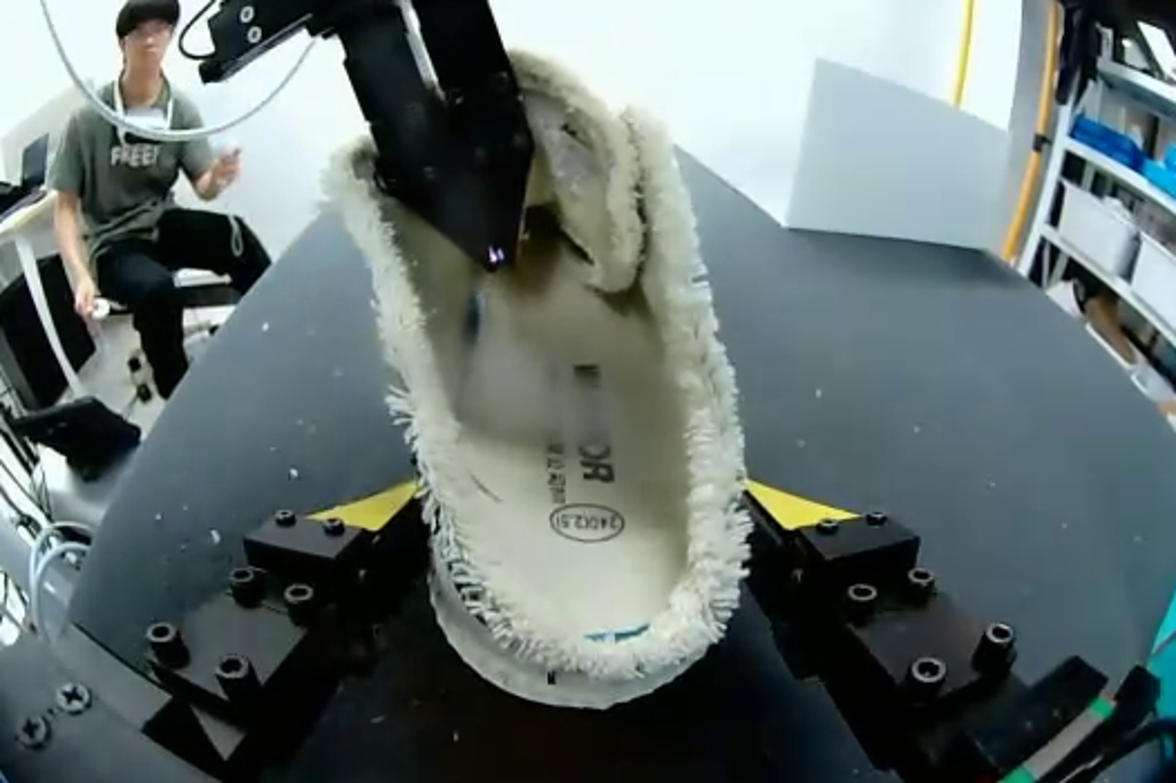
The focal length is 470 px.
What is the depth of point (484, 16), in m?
0.10
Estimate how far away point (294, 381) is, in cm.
17.0
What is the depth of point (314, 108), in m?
1.25
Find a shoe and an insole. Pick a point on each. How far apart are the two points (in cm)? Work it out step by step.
Shoe: pixel (636, 582), depth ≈ 8.8 cm
Insole: pixel (546, 531), depth ≈ 10.0 cm
Difference in the image plane ≈ 2.1 cm
Depth difference = 10.0 - 8.8 = 1.2 cm
Straight-line distance = √(difference in the image plane² + depth difference²) = √(2.1² + 1.2²) = 2.4 cm
